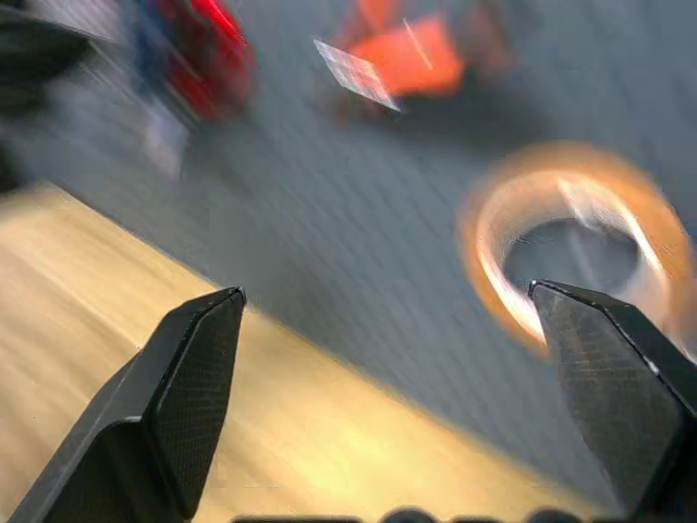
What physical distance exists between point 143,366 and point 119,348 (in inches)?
13.43

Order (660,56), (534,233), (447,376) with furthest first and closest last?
1. (447,376)
2. (534,233)
3. (660,56)

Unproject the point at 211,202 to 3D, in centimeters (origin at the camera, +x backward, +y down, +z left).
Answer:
(-35.8, -5.0, 10.9)

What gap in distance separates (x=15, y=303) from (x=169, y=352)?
428mm

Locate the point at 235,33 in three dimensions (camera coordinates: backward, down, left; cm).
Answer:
(-25.8, -13.9, 6.5)

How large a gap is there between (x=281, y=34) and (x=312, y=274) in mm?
167

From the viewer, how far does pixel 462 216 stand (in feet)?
0.770

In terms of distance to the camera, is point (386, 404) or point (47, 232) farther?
point (47, 232)

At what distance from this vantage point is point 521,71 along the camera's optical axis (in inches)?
7.24

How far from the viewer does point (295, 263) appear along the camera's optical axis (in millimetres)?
338

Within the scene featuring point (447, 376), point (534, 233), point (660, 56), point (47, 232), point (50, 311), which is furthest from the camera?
point (47, 232)

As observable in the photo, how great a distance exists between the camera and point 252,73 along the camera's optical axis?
0.877ft

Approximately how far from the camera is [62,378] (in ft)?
1.117

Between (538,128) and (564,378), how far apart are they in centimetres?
13.7

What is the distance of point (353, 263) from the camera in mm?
302

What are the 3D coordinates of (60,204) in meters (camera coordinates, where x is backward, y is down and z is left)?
(-0.516, -0.071, 0.343)

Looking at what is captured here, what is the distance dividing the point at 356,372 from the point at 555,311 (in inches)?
10.99

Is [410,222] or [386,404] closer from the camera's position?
[410,222]

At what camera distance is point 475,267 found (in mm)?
241

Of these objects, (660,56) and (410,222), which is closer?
(660,56)

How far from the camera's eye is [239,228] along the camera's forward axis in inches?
14.04

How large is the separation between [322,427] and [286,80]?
245 millimetres

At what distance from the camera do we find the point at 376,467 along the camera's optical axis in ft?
1.002
